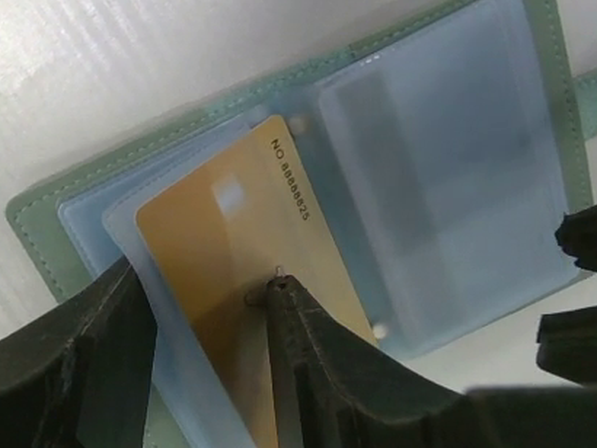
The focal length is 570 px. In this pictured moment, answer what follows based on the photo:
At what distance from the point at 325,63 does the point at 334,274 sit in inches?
2.33

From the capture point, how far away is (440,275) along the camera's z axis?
7.32 inches

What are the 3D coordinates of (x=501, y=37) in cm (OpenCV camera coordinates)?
(5.9, -5.5, 17.2)

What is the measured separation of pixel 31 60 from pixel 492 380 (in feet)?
0.597

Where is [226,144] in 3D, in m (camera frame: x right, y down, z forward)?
(-0.018, -0.020, 0.139)

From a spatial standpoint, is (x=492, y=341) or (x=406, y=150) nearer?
(x=406, y=150)

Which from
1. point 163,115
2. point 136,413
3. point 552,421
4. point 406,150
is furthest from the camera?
point 406,150

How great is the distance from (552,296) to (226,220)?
0.128 metres

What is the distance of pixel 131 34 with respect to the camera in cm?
14.1

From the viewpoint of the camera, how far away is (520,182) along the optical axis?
0.188 meters

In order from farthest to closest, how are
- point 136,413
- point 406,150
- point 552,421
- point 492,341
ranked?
point 492,341
point 406,150
point 136,413
point 552,421

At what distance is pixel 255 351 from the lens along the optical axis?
147 millimetres

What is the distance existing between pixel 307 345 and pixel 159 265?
0.156 feet

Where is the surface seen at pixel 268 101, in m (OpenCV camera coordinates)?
(-0.008, -0.034, 0.156)

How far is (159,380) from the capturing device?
0.531 feet

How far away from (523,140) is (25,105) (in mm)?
146

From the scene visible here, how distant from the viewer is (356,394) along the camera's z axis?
0.073m

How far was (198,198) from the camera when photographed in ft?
0.434

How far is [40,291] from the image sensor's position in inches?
6.02

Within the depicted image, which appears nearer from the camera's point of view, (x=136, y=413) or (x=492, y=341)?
(x=136, y=413)

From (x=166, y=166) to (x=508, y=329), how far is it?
132 millimetres

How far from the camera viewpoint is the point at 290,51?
0.155 meters
